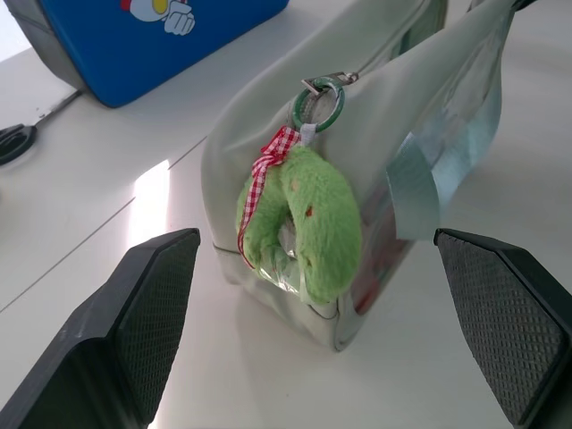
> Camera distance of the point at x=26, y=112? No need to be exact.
It's 0.43 metres away.
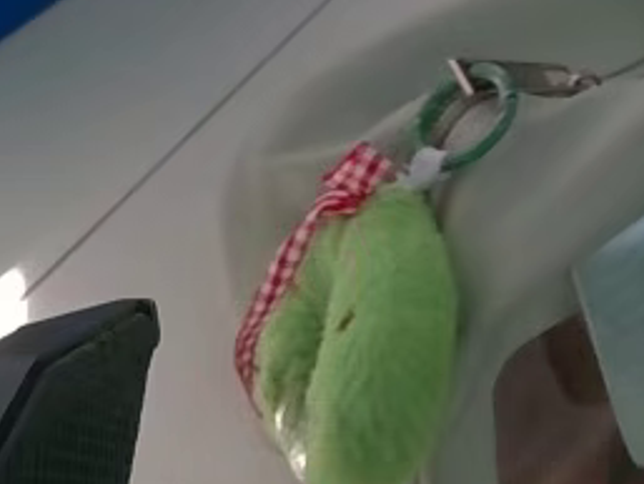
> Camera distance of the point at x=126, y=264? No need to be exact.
It's 0.38 metres away.
